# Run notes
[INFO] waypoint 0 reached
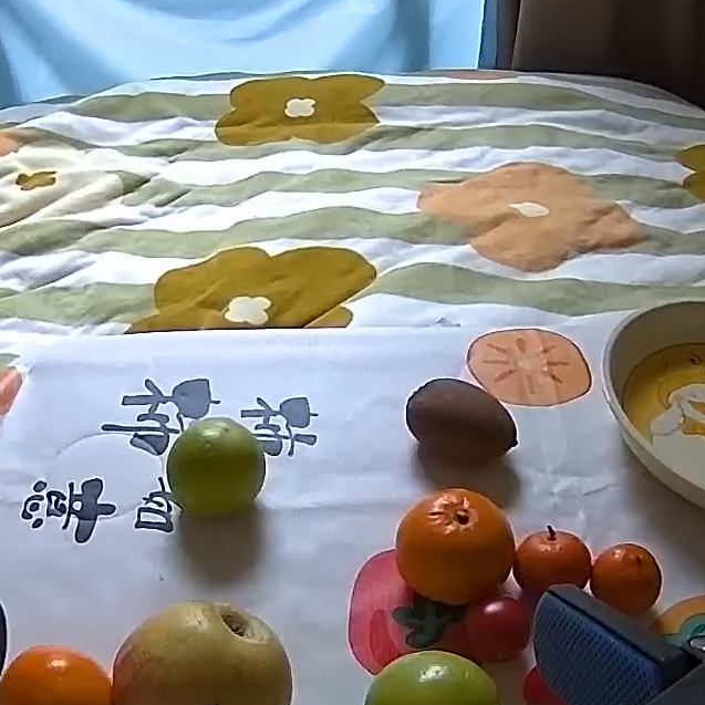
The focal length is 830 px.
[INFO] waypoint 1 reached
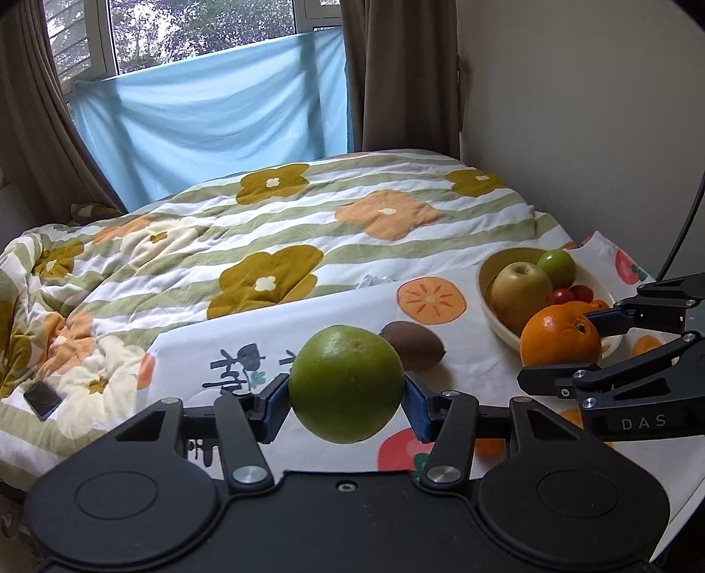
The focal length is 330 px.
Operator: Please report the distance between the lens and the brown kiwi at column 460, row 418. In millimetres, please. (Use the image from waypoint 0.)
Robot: The brown kiwi at column 460, row 418 sits about 449 mm away.
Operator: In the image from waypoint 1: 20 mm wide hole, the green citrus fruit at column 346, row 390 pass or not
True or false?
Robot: false
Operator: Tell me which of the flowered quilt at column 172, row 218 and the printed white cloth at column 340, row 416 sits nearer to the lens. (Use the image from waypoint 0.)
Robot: The printed white cloth sits closer.
